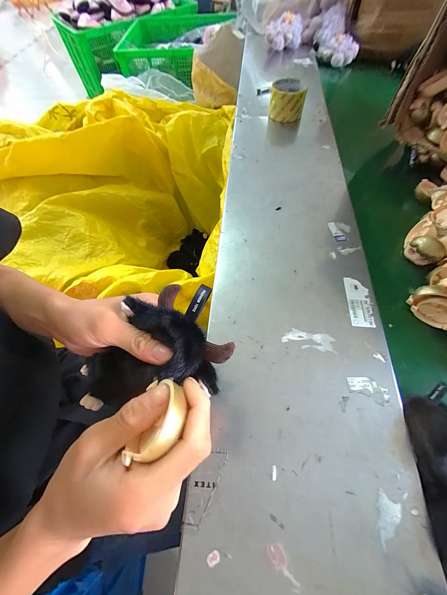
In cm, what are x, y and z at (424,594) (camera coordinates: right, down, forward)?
(17.5, 25.9, 19.5)

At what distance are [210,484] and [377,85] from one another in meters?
1.132

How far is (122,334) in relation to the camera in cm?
18.1

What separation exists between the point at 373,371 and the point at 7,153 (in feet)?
3.547

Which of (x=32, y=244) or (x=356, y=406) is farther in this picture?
(x=32, y=244)

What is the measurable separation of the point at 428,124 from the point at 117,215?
83.3cm

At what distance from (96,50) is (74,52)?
326 millimetres

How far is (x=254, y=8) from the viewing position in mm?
752

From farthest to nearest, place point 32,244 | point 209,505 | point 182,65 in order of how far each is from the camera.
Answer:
point 182,65 > point 32,244 > point 209,505

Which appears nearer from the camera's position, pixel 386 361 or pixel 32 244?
pixel 386 361

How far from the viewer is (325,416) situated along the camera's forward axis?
0.261 meters

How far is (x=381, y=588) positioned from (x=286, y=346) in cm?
22.4

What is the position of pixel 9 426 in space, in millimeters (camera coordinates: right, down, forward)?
(-239, 144, 250)

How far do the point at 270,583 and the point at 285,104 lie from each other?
2.680 feet

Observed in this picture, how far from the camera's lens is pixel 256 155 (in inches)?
19.89

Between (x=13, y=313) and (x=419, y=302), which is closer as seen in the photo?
(x=13, y=313)

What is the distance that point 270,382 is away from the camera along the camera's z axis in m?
0.279

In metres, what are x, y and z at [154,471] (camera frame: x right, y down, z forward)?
(-0.039, 0.099, 0.127)

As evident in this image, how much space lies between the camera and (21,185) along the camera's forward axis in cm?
72.6

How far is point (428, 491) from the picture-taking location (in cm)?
22.5

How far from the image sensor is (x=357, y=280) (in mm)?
343

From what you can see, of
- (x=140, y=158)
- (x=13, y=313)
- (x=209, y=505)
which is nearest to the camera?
(x=209, y=505)

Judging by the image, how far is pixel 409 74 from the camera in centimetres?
40.4
